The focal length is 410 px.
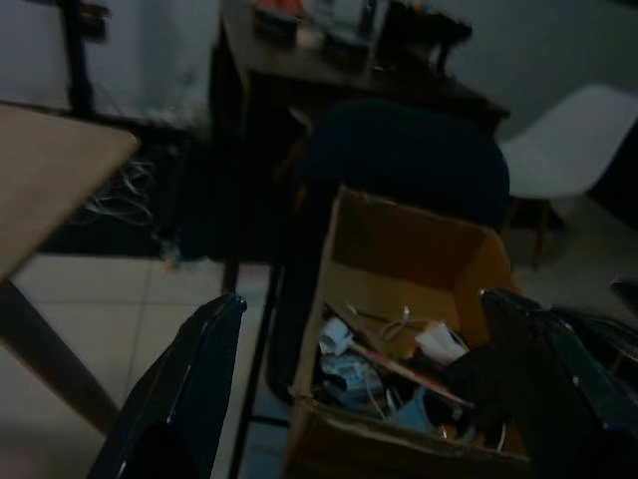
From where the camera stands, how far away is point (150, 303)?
1.210 meters

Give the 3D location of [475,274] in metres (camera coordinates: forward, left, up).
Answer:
(0.809, -0.303, -0.072)

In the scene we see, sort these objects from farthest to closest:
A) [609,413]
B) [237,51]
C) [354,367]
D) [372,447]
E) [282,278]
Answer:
[237,51] > [282,278] > [354,367] > [372,447] > [609,413]

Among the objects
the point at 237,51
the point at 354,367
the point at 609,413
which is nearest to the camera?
the point at 609,413

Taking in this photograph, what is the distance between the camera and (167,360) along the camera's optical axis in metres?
0.079

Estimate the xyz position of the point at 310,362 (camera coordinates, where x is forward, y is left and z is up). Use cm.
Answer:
(44.8, 1.4, -13.7)

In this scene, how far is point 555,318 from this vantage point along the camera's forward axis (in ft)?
0.282

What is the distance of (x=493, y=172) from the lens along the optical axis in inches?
31.72

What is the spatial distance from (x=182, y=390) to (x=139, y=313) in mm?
1226

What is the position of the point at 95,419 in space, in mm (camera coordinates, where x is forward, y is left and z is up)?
(640, 361, -286)

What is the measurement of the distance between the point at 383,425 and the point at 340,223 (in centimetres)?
46.7

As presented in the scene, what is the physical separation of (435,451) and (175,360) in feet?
1.334

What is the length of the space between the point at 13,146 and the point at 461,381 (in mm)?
624

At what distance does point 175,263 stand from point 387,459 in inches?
43.24

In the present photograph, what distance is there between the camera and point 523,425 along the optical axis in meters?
0.086

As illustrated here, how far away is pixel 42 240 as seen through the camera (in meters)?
0.308

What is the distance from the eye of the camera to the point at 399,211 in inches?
31.26

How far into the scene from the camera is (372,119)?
30.56 inches

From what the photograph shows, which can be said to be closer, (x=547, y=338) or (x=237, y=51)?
(x=547, y=338)

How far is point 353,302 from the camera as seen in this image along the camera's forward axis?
2.590 feet

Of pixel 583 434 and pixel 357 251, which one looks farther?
pixel 357 251

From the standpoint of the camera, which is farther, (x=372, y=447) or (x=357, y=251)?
(x=357, y=251)

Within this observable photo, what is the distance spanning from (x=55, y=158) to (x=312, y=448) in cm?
39.9
